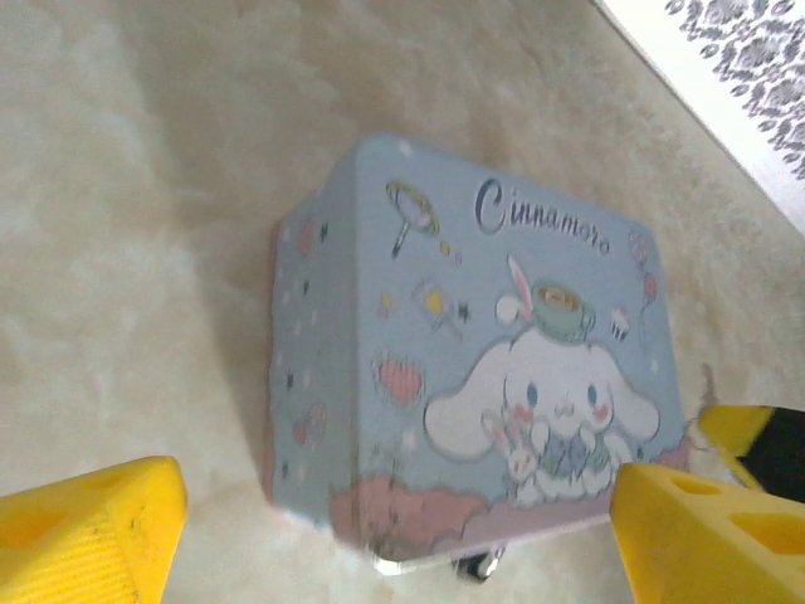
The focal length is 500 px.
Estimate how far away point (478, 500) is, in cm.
15.1
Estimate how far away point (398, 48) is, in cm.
27.7
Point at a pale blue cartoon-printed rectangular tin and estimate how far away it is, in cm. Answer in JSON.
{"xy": [473, 368], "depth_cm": 16.1}
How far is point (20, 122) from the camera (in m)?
0.166
